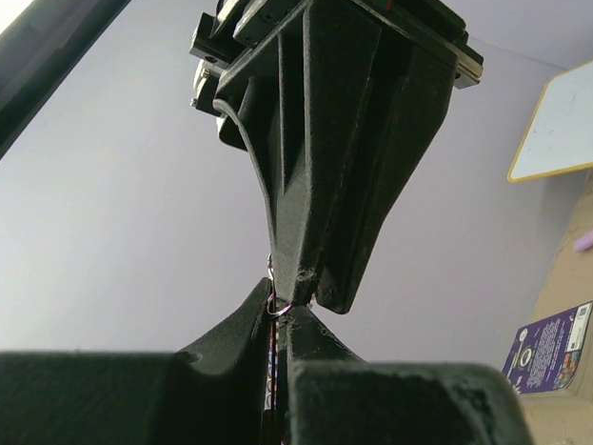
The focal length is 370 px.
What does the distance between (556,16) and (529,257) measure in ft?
1.588

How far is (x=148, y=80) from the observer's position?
35.56 inches

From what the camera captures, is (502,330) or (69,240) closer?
(502,330)

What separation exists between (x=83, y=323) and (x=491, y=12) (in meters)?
1.088

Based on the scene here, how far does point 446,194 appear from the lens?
76.9 cm

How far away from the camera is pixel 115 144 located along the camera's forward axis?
864 millimetres

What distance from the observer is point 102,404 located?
3.1 cm

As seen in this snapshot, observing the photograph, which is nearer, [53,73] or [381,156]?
[381,156]

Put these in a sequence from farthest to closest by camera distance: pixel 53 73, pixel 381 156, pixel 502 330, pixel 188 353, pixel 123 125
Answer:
pixel 53 73 > pixel 123 125 > pixel 502 330 > pixel 381 156 > pixel 188 353

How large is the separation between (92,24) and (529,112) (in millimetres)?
1766

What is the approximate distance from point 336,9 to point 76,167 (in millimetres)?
929

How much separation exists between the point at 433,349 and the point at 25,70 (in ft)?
5.957

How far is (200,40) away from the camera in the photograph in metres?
0.157

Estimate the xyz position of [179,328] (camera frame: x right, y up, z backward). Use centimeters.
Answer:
(-23.4, -21.1, -73.7)

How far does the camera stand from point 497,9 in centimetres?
78.1

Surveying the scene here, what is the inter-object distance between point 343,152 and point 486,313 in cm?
71.0

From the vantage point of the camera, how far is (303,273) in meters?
0.099

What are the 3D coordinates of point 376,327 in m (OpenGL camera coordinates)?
(0.154, -0.202, -0.709)

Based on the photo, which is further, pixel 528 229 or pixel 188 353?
pixel 528 229

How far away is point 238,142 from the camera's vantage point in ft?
0.740

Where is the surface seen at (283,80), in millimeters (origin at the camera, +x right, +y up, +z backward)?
(-4, 42, -111)

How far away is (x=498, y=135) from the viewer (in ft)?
2.596

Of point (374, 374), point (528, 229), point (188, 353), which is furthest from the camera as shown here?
point (528, 229)
